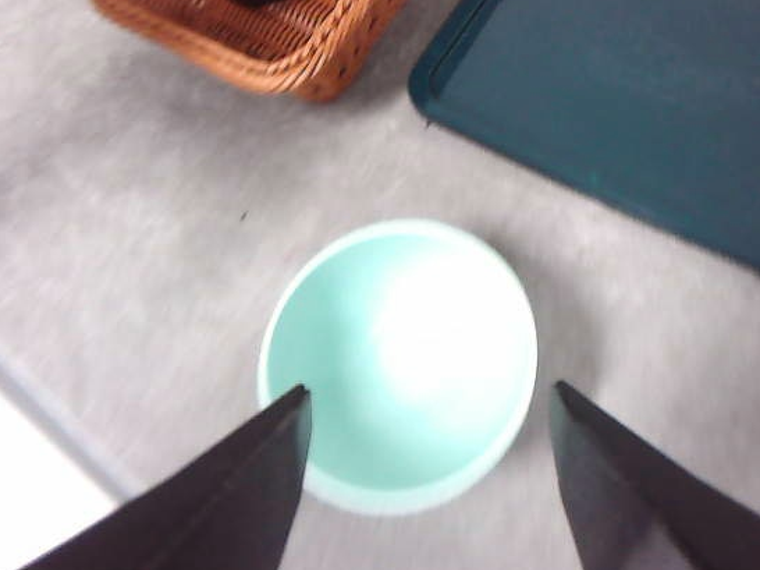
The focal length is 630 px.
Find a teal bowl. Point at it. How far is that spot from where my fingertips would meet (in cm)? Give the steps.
Where the fingertips would meet: at (433, 404), depth ≈ 12.3 cm
Teal bowl: at (400, 363), depth ≈ 31.7 cm
Forward = object depth − fingertip depth = 31.7 − 12.3 = 19.4 cm
Right of the fingertips ≈ -1.5 cm
Down from the fingertips ≈ 2.6 cm
Distance = √(forward² + right² + down²) = √(19.4² + (-1.5)² + 2.6²) = 19.6 cm
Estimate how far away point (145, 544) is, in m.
0.072
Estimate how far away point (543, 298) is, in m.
0.308
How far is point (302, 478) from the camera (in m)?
0.114
